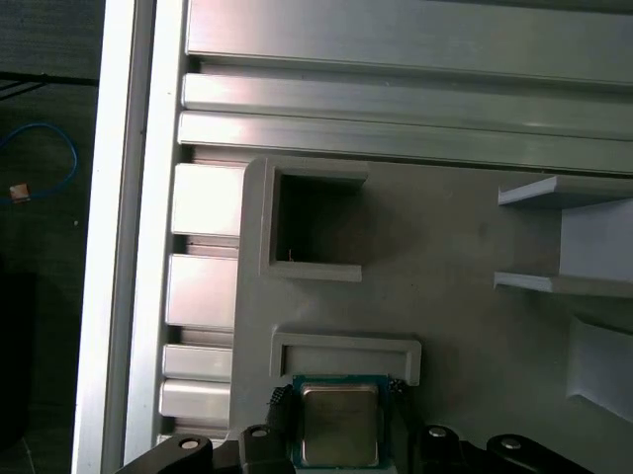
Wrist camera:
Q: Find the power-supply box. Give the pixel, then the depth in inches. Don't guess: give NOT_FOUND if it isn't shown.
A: NOT_FOUND
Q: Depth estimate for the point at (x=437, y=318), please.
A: As far as I can tell, the point at (x=437, y=318) is 6.5 in from the camera.
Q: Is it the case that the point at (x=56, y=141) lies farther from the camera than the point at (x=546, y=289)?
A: Yes.
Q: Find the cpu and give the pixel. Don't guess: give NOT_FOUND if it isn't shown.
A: (x=338, y=426)
